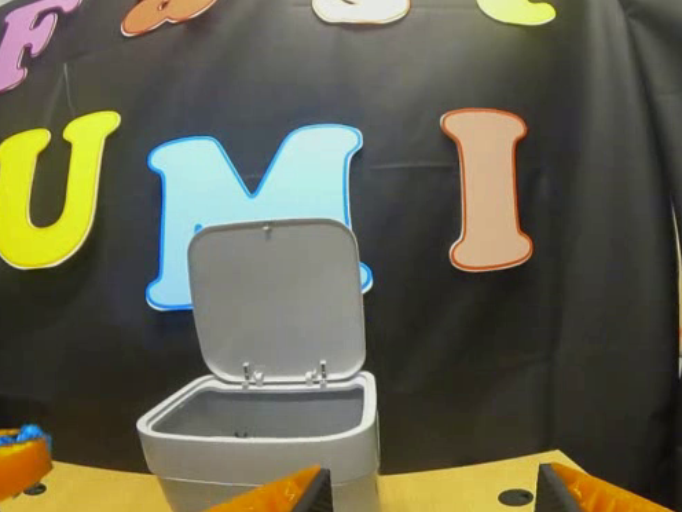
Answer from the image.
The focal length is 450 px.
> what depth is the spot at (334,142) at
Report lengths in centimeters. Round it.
65 centimeters.
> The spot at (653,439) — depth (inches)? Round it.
23 inches.
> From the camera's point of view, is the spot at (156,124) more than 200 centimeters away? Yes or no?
No.
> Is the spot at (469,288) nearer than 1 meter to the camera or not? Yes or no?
Yes.
